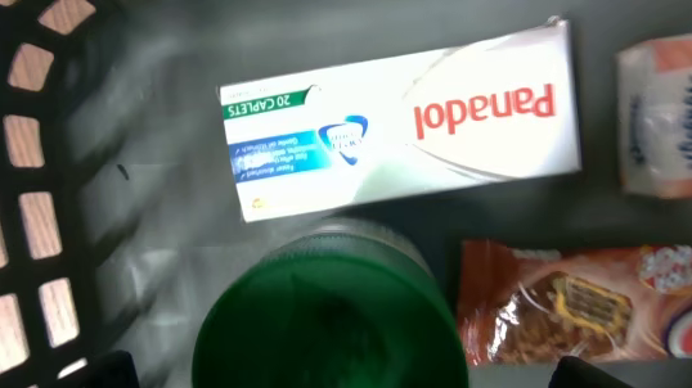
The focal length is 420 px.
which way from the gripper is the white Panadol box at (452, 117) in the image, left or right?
right
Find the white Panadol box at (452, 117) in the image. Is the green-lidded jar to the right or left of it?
left
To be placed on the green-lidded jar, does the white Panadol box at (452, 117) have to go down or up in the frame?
down
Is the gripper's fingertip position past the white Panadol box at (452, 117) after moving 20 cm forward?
Yes
